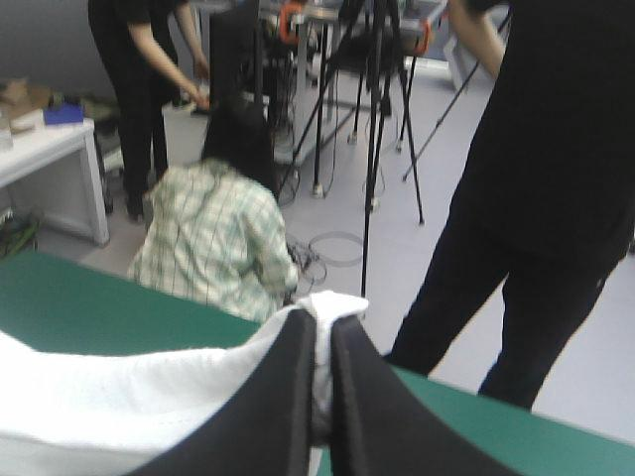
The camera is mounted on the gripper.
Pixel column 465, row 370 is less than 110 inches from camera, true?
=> yes
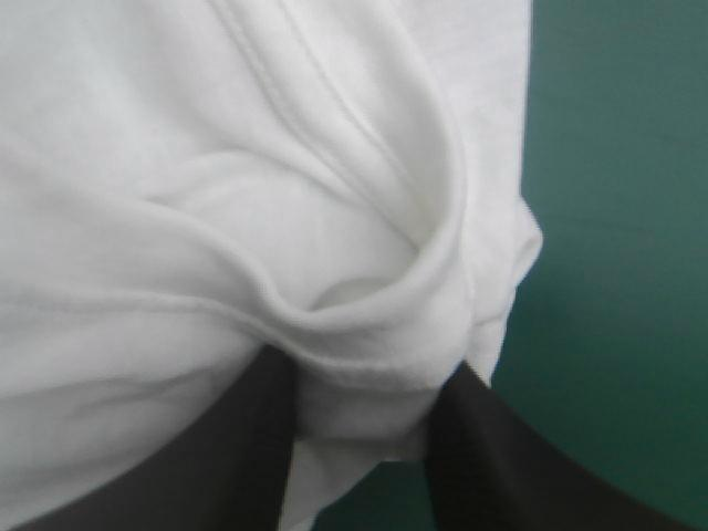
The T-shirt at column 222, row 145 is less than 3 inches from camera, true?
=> no
